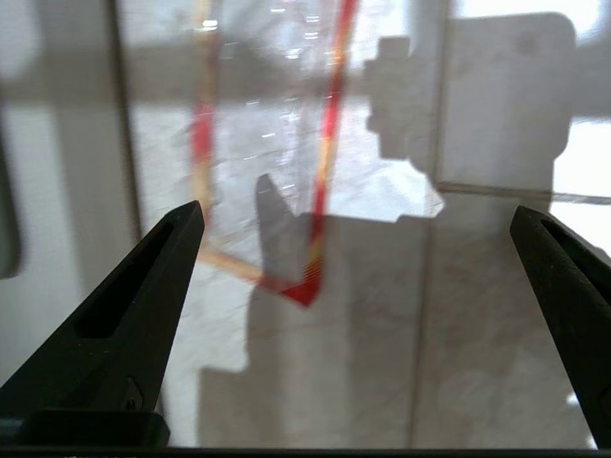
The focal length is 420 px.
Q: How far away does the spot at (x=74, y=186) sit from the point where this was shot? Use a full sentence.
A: The spot at (x=74, y=186) is at a depth of 17.6 centimeters.
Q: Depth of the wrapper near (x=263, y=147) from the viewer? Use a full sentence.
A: The z-distance from the camera to the wrapper near (x=263, y=147) is 16.2 centimeters.
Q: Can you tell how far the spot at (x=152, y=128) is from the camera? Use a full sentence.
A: From the viewpoint of this photo, the spot at (x=152, y=128) is 18.2 centimeters away.
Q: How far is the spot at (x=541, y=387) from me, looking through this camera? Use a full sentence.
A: From where the picture was taken, the spot at (x=541, y=387) is about 13.4 centimeters away.
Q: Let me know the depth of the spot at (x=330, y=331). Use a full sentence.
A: The depth of the spot at (x=330, y=331) is 16.5 centimeters.
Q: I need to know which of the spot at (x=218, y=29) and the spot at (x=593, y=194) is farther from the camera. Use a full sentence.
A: Looking at the spot at (x=218, y=29) and the spot at (x=593, y=194), the one further back is the spot at (x=218, y=29).
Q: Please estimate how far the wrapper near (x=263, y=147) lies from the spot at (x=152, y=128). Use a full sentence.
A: The real-world distance between the wrapper near (x=263, y=147) and the spot at (x=152, y=128) is approximately 5.5 centimeters.
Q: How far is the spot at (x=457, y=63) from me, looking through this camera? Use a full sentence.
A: Seen from the camera, the spot at (x=457, y=63) lies at a depth of 12.6 centimeters.
